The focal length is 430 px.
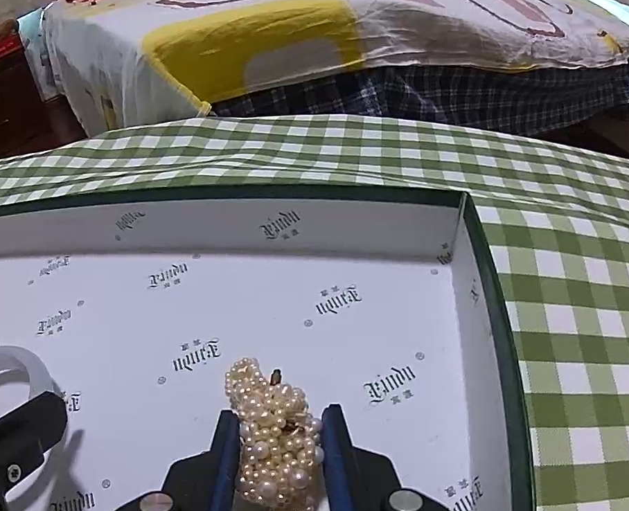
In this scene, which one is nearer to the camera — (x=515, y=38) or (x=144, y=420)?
(x=144, y=420)

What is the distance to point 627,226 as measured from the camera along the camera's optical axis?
19.8cm

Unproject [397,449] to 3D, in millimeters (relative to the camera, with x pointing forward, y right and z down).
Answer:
(122, 27, 60)

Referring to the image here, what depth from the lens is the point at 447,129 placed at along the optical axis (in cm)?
33.5

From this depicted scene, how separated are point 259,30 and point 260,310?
307mm

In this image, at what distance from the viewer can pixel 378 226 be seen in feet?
0.58

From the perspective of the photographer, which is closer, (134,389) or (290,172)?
(134,389)

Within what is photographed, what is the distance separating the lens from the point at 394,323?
15.9 cm

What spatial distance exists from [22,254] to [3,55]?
6.319ft

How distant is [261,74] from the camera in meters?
0.38

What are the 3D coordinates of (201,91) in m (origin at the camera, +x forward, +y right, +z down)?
(0.356, -0.098, -0.151)

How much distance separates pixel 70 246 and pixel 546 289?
0.773ft

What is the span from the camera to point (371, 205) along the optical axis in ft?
0.56

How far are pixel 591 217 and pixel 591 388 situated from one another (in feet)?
0.36

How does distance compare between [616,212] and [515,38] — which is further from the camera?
[515,38]

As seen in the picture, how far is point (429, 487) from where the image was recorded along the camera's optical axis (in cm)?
11.2

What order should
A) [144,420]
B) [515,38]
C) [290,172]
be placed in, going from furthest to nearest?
[515,38]
[290,172]
[144,420]

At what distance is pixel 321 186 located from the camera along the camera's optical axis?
6.71 inches

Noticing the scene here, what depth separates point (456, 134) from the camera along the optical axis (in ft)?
1.07

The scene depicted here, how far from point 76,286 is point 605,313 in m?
0.25

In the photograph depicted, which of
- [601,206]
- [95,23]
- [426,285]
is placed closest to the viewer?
[426,285]

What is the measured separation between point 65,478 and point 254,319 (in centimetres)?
9.5

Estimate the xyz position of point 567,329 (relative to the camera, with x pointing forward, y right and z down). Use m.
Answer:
(0.156, 0.108, 0.027)
